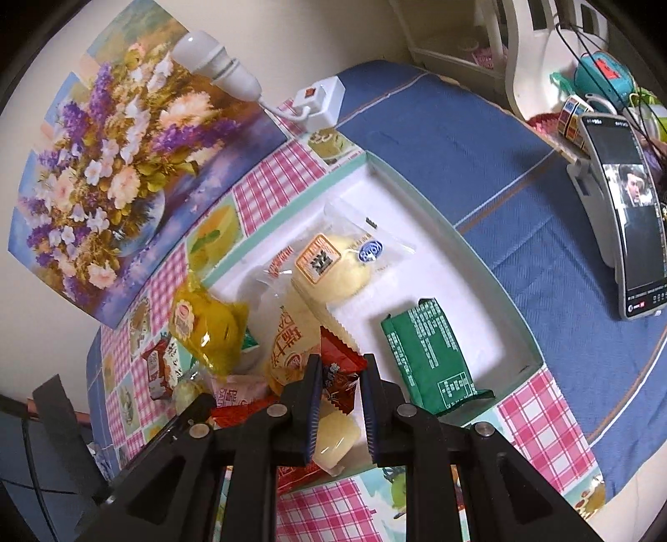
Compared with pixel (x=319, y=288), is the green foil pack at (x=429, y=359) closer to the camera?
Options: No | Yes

Yes

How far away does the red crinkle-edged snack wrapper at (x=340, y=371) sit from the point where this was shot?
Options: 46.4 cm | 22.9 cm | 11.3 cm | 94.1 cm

11.3 cm

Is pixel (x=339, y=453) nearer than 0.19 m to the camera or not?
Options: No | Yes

Yes

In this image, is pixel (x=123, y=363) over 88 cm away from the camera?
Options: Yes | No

No

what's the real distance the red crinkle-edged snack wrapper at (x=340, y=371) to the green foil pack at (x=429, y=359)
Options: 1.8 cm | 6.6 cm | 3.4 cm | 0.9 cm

6.6 cm

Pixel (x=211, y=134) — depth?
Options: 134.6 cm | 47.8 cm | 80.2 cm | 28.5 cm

28.5 cm

